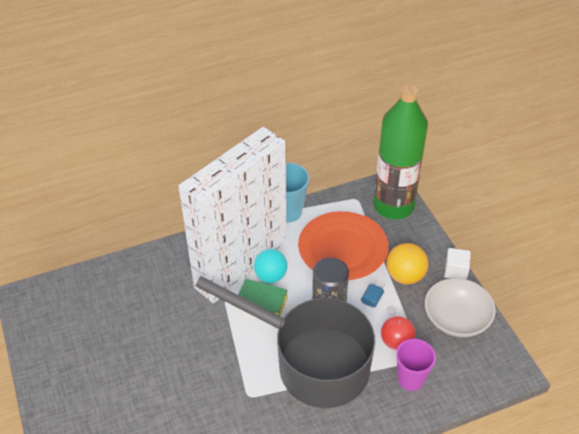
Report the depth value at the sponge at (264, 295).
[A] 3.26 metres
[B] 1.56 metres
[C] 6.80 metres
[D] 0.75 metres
B
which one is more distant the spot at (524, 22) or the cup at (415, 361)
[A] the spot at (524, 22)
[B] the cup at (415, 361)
A
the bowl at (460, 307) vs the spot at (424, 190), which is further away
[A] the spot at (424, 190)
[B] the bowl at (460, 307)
A
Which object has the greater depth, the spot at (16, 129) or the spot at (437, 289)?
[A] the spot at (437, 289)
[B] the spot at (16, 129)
B
